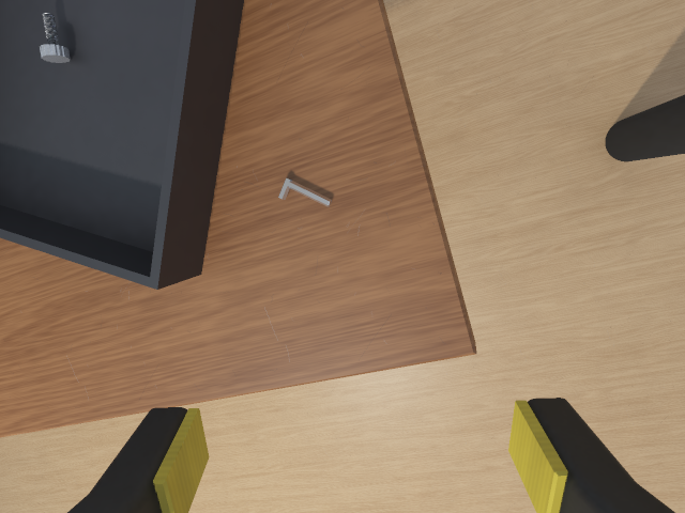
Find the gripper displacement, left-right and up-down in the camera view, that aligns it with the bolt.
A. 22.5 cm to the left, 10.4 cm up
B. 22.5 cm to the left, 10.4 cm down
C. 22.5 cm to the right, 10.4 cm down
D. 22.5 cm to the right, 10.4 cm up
A.

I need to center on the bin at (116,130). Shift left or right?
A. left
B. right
A.

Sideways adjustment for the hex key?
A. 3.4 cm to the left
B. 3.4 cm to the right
A.

